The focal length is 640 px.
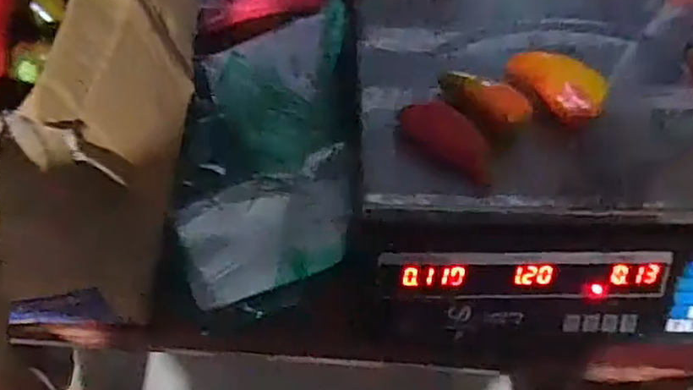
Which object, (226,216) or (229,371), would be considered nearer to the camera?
(226,216)

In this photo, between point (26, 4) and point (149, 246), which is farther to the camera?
point (149, 246)

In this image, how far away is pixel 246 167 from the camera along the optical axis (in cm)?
64.9

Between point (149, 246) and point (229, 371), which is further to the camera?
point (229, 371)

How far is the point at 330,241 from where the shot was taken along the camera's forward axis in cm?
61.1

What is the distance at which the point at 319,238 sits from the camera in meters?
0.605

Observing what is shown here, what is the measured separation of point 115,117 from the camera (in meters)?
0.362

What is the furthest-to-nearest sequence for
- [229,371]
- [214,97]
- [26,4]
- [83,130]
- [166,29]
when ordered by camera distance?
[229,371] → [214,97] → [166,29] → [26,4] → [83,130]

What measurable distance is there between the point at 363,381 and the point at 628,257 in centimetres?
49.9

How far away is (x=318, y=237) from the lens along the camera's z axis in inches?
23.81

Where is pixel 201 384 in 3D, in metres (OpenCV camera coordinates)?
(-0.218, 0.284, 0.933)

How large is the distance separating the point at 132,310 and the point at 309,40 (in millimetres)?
343

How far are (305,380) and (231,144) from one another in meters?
0.421

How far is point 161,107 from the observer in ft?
1.355

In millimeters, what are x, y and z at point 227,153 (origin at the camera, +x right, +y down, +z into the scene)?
(-121, -41, 651)

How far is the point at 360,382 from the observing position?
939 mm

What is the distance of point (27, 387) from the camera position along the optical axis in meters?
0.503

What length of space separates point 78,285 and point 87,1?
20.9cm

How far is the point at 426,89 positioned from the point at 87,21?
299 mm

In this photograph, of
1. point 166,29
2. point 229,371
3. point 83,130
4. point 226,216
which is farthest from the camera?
point 229,371

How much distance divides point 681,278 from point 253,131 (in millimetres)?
414

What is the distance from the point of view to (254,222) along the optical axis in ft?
1.908

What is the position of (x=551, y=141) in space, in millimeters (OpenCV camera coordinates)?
(174, -44, 573)
